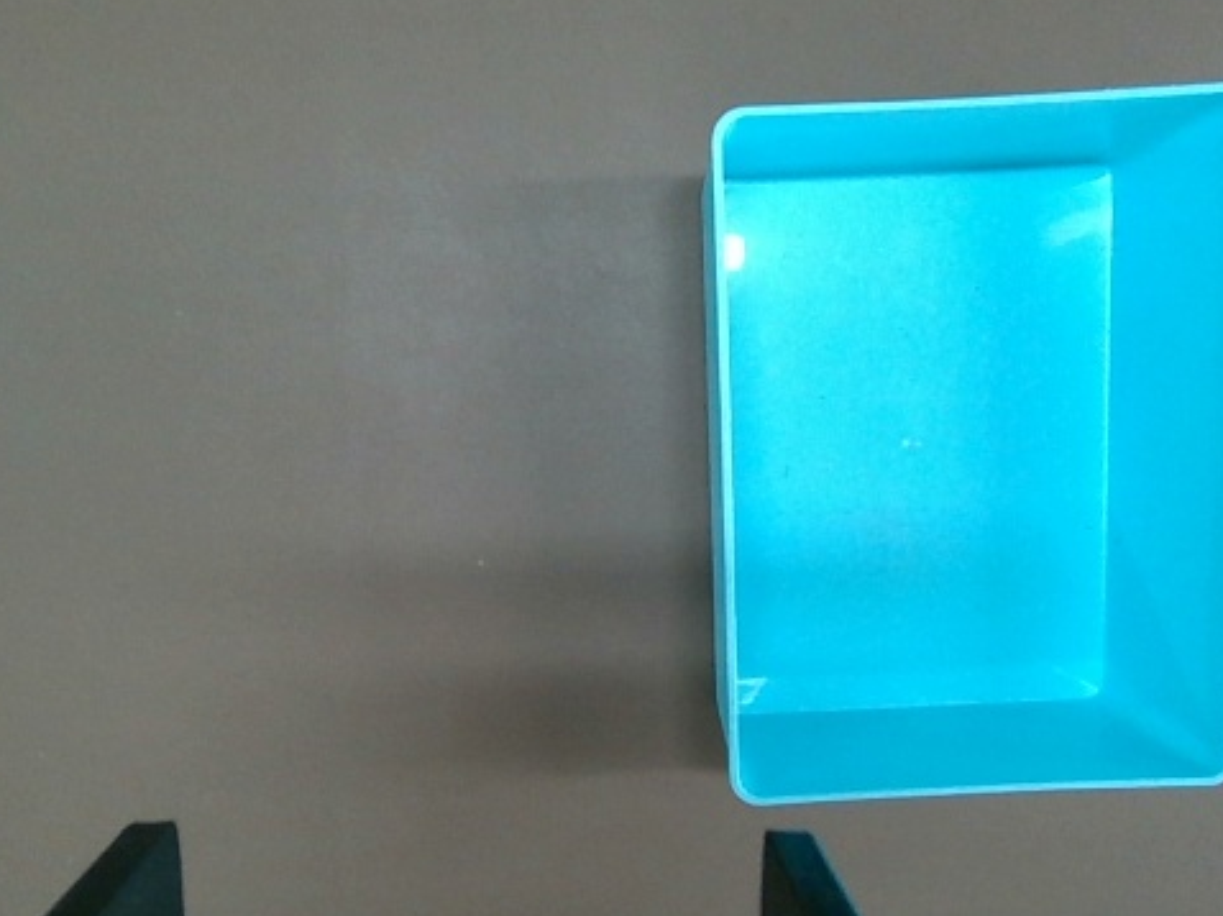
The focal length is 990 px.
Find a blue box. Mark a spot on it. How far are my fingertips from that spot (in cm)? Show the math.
Where the fingertips would meet: pixel (481, 855), depth ≈ 16.4 cm
Blue box: pixel (981, 310), depth ≈ 53.7 cm
Ahead = object depth - fingertip depth = 53.7 - 16.4 = 37.3 cm
Right of the fingertips ≈ 24.8 cm
Down from the fingertips ≈ -16.0 cm
Distance = √(ahead² + right² + down²) = √(37.3² + 24.8² + (-16.0)²) = 47.6 cm
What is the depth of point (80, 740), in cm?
57.3
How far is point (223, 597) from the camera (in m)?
0.56
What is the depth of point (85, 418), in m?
0.55
